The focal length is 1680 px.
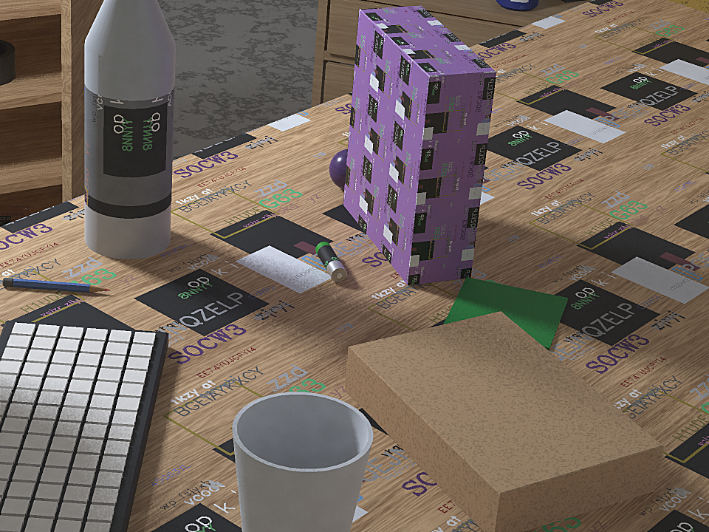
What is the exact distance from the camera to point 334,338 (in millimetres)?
1376

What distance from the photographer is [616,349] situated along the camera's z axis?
4.576 ft

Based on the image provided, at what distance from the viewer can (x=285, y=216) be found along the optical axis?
5.127ft

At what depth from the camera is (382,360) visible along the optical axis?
1.274 m

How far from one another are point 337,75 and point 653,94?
1146mm

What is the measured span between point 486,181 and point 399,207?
0.226 m

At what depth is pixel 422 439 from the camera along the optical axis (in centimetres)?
121.3

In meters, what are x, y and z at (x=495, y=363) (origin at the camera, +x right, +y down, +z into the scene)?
(0.107, 0.074, 1.283)

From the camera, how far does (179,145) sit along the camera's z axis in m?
3.783

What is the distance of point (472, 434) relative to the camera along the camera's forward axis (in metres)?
1.195

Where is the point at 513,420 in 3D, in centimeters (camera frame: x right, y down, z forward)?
(11.5, 11.2, 121.4)

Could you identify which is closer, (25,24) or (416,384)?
(416,384)

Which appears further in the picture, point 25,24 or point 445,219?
point 25,24

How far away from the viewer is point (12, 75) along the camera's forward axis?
2.817 metres

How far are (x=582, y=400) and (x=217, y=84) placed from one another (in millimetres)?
2964

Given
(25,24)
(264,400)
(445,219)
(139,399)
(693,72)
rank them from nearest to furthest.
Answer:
1. (264,400)
2. (139,399)
3. (445,219)
4. (693,72)
5. (25,24)

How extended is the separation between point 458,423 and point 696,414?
0.224 meters
